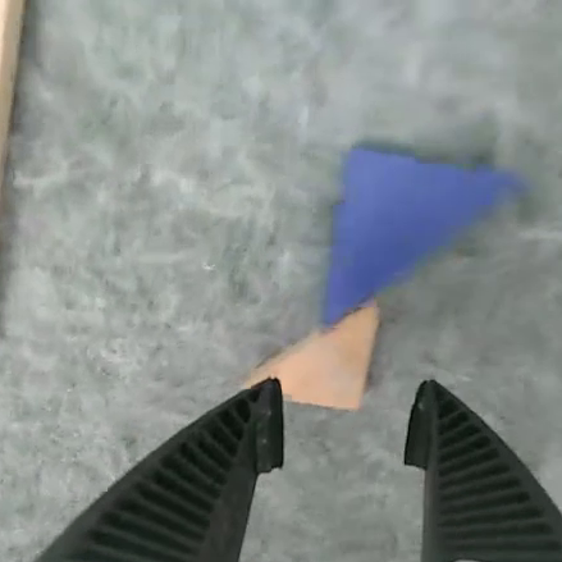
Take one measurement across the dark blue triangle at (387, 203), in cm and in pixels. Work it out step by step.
True size ≈ 3.4 cm
Opposite edges: (350, 153), (425, 255)
Size in pixels = √((425 − 350)² + (255 − 153)²) = 127 px
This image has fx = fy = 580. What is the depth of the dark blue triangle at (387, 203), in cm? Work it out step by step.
Distance = focal length × true size ÷ size in pixels = 580 × 3.4 ÷ 127 = 15.5 cm
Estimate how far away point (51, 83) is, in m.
0.149
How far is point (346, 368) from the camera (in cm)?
16.4
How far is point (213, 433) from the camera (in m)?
0.110
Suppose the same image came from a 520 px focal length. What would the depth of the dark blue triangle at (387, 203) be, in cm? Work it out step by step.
Distance = focal length × true size ÷ size in pixels = 520 × 3.4 ÷ 127 = 13.9 cm
